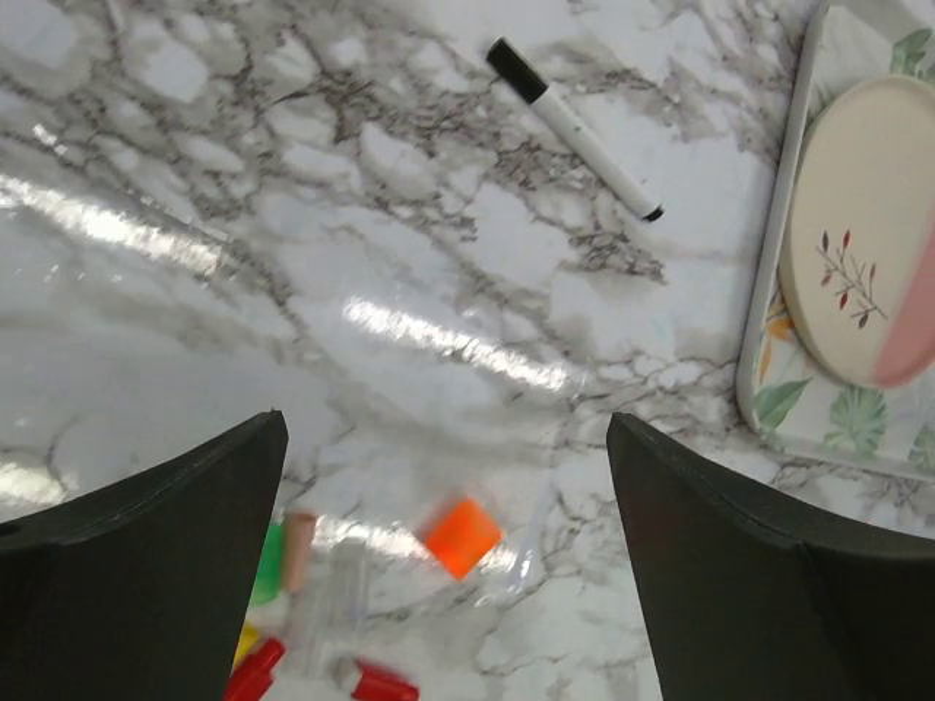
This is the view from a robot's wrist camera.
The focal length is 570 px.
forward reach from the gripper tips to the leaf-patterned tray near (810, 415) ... 14 cm
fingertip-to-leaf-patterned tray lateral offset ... Right: 24 cm
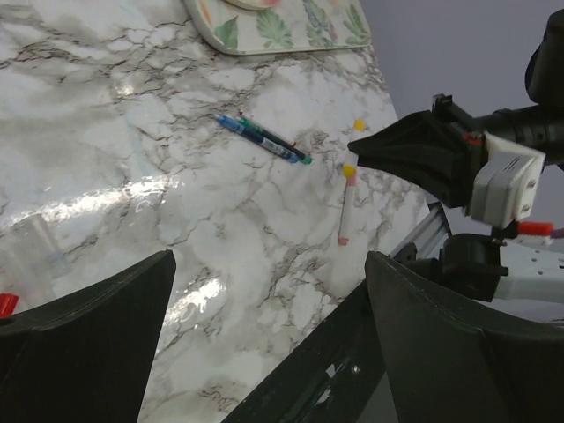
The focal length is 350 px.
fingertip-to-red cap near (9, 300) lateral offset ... Left: 15 cm
